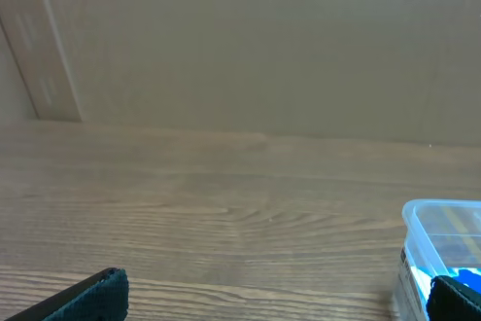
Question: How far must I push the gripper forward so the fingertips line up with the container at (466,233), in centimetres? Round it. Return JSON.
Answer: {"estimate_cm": 15}

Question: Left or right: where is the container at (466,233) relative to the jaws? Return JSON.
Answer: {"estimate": "right"}

